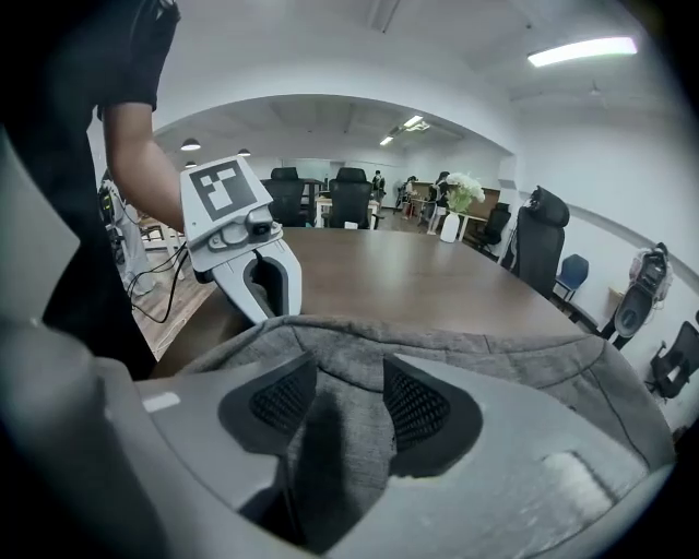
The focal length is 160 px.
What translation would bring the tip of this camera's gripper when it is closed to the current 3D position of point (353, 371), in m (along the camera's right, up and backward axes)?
(0.011, -0.031, -0.018)

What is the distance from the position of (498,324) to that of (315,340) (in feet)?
0.967

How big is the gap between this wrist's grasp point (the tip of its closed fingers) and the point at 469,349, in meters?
0.123

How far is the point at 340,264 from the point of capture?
14.74 inches

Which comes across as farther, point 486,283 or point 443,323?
point 486,283

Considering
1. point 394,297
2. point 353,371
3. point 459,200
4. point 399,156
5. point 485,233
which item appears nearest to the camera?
point 353,371

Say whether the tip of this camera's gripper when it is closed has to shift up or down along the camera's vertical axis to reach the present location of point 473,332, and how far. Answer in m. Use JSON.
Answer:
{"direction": "down", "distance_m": 0.038}

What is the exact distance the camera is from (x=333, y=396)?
0.113 metres

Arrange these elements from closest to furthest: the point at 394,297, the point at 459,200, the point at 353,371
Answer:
1. the point at 353,371
2. the point at 394,297
3. the point at 459,200

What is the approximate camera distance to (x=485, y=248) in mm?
2772

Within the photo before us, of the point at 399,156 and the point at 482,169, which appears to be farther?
the point at 399,156

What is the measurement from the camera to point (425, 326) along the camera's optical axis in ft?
0.708

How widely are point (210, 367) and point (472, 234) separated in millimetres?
3814

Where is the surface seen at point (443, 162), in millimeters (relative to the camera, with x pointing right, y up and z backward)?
(2537, 2927, -3574)

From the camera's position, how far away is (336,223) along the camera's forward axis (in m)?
1.769

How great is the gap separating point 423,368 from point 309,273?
28.9 centimetres

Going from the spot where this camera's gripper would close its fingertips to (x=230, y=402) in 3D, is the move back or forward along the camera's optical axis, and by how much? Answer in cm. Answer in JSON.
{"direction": "back", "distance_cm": 6.6}

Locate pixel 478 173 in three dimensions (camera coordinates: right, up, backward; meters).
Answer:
(2.821, 2.141, -2.711)

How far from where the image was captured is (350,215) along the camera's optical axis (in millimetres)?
1750

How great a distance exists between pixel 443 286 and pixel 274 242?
324mm

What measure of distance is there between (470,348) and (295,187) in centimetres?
207.9

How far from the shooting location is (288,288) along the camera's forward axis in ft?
0.591

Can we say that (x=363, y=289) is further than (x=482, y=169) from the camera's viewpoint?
No

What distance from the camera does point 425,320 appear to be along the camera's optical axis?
0.228 meters

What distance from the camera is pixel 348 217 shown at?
1.757 meters

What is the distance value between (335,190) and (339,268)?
1.599 metres

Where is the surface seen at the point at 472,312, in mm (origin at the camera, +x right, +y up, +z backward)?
(215, -72, -244)
